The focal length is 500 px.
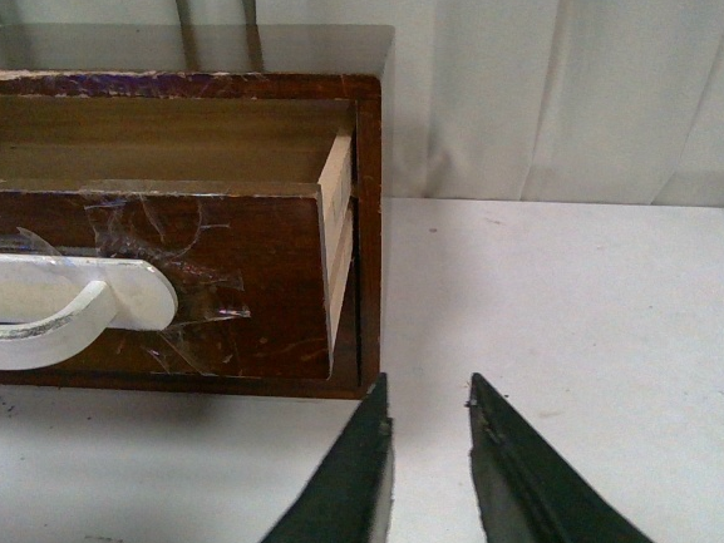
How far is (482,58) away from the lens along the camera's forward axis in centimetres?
55.0

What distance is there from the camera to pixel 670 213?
60.9 cm

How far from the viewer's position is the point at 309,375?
19.5 centimetres

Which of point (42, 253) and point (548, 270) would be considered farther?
point (548, 270)

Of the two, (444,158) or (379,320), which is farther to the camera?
(444,158)

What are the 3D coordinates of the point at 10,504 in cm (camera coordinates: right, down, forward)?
(-20.0, 13.3, 28.8)

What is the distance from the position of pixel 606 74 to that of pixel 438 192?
0.23m

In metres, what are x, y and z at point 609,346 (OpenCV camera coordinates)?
(0.205, 0.062, 0.405)

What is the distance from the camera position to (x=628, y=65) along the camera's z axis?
541mm

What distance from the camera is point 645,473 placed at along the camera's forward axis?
302 millimetres

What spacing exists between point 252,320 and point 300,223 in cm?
4.4

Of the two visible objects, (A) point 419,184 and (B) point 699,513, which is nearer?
(B) point 699,513

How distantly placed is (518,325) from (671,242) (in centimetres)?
25.5

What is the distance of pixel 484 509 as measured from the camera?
89 mm

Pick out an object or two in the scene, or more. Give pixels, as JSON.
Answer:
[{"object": "handle", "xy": [63, 305]}]

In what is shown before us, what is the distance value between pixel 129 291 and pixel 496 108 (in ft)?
1.68

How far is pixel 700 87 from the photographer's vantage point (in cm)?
54.7

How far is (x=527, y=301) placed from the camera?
463mm
